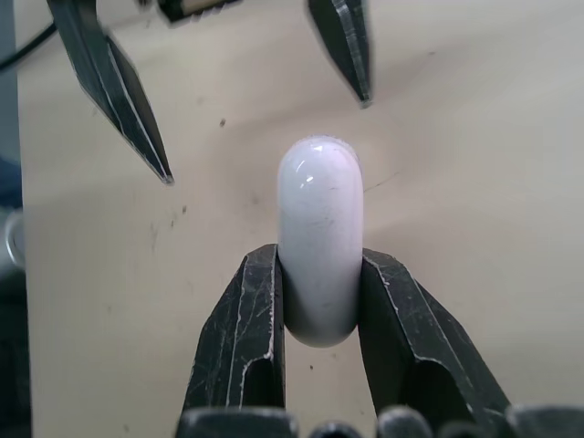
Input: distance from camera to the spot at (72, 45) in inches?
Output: 4.5
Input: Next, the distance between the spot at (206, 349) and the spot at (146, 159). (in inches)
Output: 3.1
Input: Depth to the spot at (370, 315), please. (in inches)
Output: 3.0
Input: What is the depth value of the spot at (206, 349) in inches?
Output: 2.4
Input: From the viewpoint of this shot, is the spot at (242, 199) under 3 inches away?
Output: No
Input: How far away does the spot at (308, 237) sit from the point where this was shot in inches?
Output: 3.1
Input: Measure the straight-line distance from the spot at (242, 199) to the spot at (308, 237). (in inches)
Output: 4.2
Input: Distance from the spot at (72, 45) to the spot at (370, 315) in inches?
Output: 4.8
